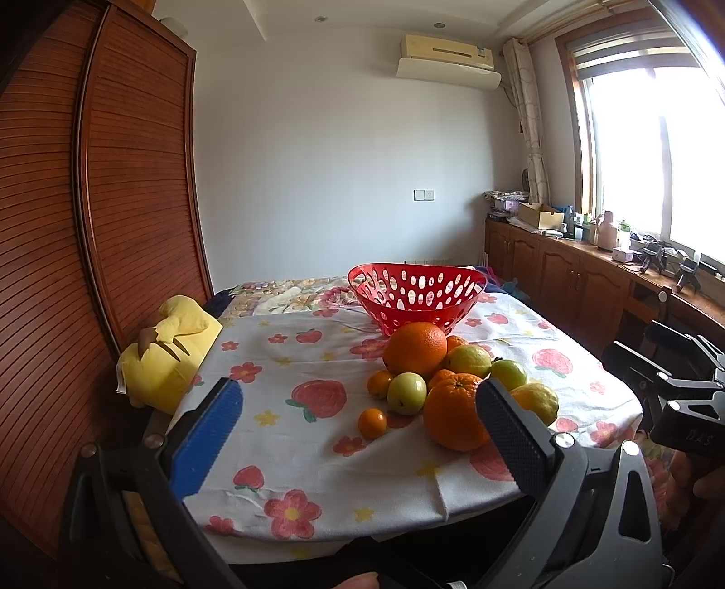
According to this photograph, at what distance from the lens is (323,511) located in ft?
0.66

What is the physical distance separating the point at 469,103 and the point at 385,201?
3.897 ft

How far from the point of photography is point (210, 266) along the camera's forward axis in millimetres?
2182

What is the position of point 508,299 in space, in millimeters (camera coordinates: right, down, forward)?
(356, -5, 606)

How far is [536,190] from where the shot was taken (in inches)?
68.14

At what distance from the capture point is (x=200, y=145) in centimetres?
175.3

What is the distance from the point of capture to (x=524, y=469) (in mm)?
63

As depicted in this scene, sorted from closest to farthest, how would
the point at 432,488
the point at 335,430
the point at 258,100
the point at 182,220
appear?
the point at 432,488, the point at 335,430, the point at 182,220, the point at 258,100

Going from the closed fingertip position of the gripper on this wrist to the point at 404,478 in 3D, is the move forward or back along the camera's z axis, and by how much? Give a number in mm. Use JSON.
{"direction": "forward", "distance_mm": 100}

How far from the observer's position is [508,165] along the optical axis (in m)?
2.02

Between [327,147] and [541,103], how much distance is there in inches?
71.66

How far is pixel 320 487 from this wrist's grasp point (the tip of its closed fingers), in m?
0.18

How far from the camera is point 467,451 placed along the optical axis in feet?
0.82

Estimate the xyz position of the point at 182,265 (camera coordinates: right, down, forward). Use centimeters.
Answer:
(-77.5, -15.7, 103.1)

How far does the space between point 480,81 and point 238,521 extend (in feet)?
8.78

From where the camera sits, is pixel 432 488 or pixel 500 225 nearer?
pixel 432 488

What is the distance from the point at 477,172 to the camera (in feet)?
6.72

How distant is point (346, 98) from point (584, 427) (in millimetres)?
2330

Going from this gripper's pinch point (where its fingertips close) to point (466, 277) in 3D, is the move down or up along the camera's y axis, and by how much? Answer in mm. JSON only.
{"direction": "up", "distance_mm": 83}

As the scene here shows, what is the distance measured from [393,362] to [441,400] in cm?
11.6

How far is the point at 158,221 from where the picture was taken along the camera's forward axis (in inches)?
32.71

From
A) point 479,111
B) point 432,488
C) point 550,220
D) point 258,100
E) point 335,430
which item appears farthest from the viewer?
point 479,111

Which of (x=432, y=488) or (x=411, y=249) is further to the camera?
(x=411, y=249)

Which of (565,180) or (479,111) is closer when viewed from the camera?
(565,180)

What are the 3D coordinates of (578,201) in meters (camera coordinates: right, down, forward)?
(1.556, -0.710, 1.441)

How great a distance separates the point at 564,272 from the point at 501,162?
49.43 inches

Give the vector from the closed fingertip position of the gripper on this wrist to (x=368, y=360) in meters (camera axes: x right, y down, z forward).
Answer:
(0.013, 0.058, 0.295)
